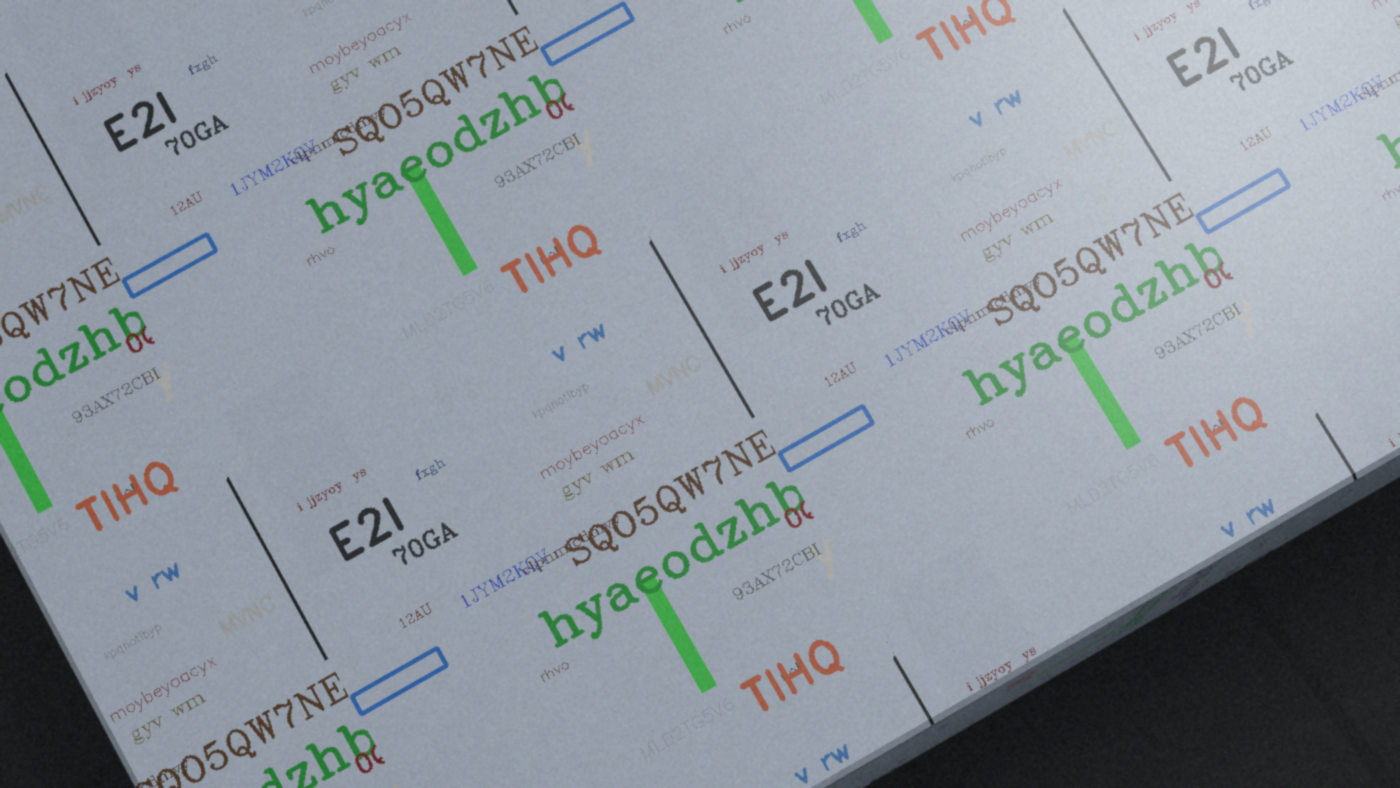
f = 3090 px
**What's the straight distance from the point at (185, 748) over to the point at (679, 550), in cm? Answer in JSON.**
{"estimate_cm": 7}

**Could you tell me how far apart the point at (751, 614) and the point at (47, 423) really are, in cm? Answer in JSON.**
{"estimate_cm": 10}

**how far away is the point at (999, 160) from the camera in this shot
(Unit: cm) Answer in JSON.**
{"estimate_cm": 42}

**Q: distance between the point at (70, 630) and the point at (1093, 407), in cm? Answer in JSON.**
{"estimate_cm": 14}

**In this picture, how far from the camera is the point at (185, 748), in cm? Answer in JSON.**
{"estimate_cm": 40}

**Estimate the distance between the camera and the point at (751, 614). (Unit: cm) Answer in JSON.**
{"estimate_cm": 41}

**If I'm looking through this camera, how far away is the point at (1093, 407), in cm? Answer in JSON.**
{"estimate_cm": 41}

